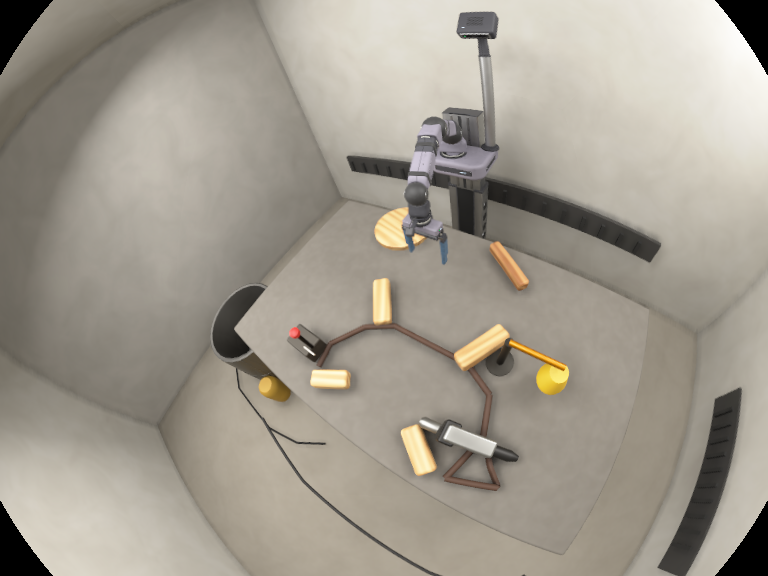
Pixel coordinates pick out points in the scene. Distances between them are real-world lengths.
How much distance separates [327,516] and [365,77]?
2937 mm

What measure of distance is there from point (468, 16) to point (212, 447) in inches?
122.08

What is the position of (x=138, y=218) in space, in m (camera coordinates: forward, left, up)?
(1.292, 1.794, 0.508)

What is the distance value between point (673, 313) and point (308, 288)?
2637 mm

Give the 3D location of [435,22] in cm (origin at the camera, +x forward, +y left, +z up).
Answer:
(88.7, -27.7, 142.6)

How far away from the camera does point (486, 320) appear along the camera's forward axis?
914mm

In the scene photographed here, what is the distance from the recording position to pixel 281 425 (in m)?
1.624

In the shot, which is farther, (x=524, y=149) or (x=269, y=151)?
(x=269, y=151)

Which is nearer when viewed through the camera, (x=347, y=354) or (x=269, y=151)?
(x=347, y=354)

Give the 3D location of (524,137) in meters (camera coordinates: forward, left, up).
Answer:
(1.212, -0.816, 0.874)

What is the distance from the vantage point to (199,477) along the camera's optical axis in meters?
1.449

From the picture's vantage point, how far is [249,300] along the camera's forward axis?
190.2cm

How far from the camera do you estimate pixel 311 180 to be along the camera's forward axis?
8.246 feet

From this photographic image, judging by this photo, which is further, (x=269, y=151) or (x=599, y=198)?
(x=269, y=151)

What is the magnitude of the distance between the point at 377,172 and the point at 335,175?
73.2 centimetres

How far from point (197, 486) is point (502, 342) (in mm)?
2571

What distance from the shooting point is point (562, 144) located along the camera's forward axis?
1.084 metres

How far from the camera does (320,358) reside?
0.966 meters

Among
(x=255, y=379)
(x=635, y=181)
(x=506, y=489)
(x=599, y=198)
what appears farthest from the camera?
(x=255, y=379)

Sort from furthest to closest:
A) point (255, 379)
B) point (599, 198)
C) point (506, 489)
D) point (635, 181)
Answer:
1. point (255, 379)
2. point (599, 198)
3. point (635, 181)
4. point (506, 489)

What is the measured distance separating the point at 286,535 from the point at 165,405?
1.803m

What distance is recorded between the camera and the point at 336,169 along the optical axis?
8.418ft

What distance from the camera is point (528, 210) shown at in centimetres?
155.9
